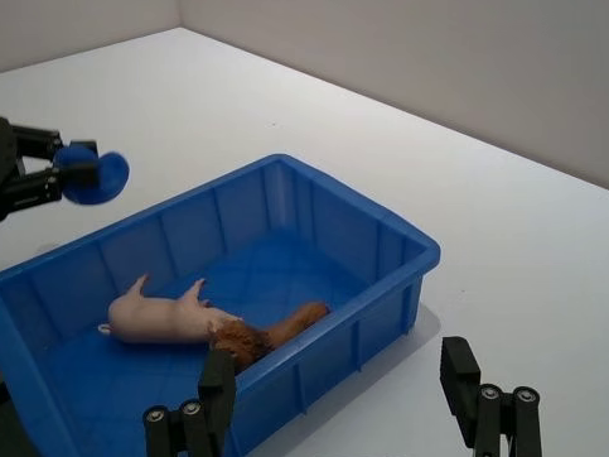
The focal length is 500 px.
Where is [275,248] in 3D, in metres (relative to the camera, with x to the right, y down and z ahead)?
(-0.025, 0.017, 0.431)

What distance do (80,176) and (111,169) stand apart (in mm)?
23

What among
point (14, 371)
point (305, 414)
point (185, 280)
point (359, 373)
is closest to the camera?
point (14, 371)

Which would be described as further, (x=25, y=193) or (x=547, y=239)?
(x=547, y=239)

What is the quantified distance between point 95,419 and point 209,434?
0.691 feet

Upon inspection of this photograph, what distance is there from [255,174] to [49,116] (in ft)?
1.361

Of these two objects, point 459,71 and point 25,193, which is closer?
point 25,193

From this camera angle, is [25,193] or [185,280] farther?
[185,280]

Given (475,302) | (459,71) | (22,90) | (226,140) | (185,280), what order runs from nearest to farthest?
1. (475,302)
2. (185,280)
3. (459,71)
4. (226,140)
5. (22,90)

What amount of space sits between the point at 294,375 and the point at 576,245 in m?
0.284

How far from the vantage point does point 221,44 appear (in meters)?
0.861

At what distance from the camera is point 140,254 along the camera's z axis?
37.2 cm

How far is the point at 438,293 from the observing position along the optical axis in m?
0.383

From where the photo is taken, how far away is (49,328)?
0.349 metres

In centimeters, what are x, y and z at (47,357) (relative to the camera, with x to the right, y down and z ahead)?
(-17.9, 9.0, 35.0)

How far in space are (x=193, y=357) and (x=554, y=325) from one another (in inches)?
10.19

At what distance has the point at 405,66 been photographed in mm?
609

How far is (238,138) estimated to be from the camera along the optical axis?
59.8 centimetres

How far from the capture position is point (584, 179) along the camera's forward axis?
499mm

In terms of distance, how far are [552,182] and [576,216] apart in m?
0.056

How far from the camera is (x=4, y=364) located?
0.263m

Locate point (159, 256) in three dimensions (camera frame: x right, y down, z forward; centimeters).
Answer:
(-11.0, 2.2, 38.3)

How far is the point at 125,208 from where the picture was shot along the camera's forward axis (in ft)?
1.631
